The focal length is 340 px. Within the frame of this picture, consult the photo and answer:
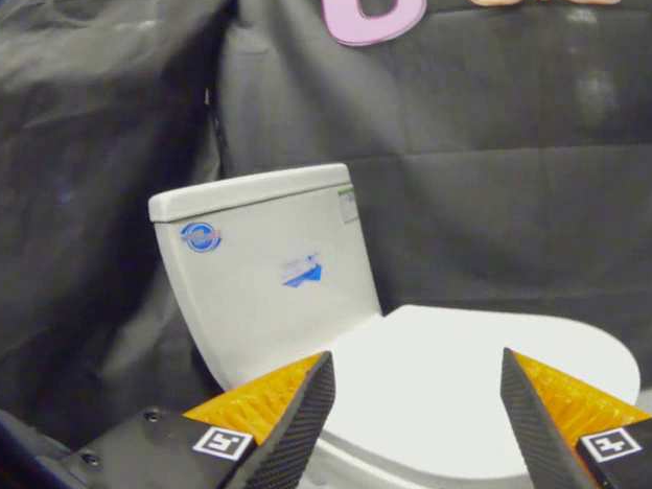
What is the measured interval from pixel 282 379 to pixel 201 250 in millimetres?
345

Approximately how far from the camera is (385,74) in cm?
66.1

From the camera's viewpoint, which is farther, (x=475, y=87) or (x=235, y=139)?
(x=235, y=139)

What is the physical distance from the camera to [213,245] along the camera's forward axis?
443 mm

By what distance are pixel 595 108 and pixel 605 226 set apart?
0.289 metres

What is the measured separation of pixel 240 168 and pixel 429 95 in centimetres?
51.1

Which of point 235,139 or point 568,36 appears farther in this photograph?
point 235,139

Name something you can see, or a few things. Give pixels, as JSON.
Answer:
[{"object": "white lid", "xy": [432, 401]}]

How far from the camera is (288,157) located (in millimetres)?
821

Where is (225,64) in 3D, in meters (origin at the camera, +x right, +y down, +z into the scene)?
(-0.324, -0.548, 0.805)

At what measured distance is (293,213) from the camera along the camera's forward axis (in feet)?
1.710

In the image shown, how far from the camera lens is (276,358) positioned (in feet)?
1.655

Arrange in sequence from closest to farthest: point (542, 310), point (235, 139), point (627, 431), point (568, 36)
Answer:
1. point (627, 431)
2. point (568, 36)
3. point (542, 310)
4. point (235, 139)

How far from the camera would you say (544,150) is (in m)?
0.550

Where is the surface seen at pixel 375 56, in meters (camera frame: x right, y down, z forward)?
(0.081, -0.479, 0.658)

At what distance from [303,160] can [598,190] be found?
0.670m

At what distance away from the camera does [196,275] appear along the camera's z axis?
433 millimetres

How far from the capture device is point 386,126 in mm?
695
